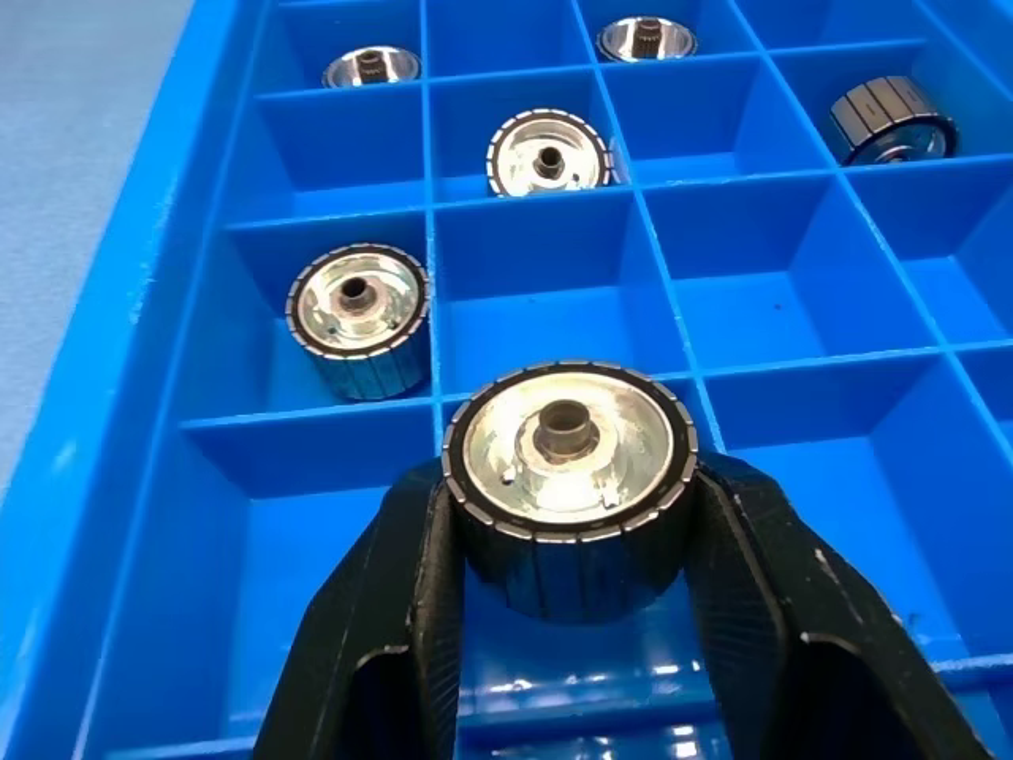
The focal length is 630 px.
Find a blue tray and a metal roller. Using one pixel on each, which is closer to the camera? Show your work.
Blue tray: pixel (820, 304), depth ≈ 16.9 cm
Metal roller: pixel (572, 455), depth ≈ 9.4 cm
Comparison: 9.4 < 16.9
Closer to the camera: metal roller
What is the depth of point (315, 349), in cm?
14.4
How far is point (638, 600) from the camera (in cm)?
9.6
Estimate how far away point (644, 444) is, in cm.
9.5
